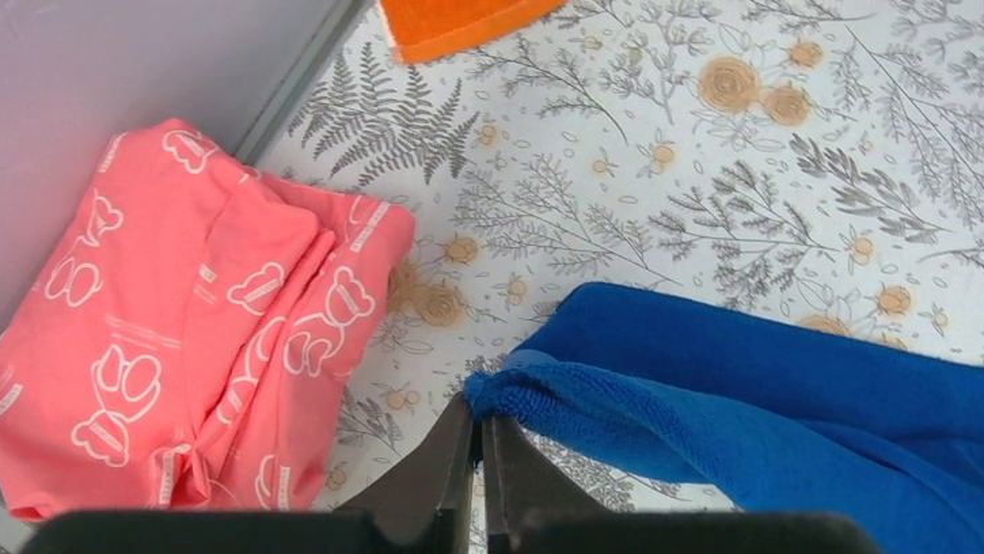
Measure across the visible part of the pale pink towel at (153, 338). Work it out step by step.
Real span ≈ 18.2 cm
Edge pixels: (28, 293), (338, 406)
Apparent span = √((338 - 28)² + (406 - 293)²) = 330 px
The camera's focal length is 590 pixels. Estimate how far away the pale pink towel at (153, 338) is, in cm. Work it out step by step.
Distance = focal length × real span / apparent span = 590 × 18.2 / 330 = 32.5 cm
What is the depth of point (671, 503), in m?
0.354
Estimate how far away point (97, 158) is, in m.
0.344
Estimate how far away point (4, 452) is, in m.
0.292
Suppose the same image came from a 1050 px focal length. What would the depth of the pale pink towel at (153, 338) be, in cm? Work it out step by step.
Distance = focal length × real span / apparent span = 1050 × 18.2 / 330 = 57.9 cm
